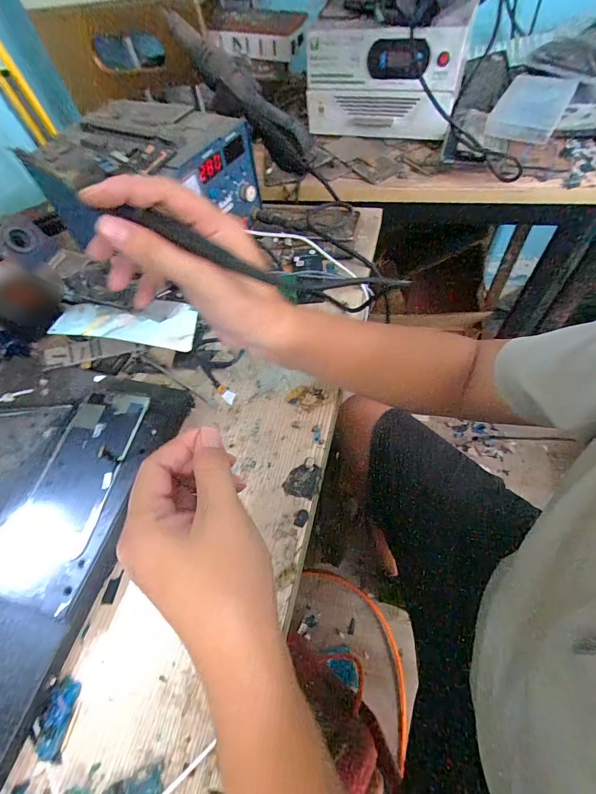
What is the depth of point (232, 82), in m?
0.456
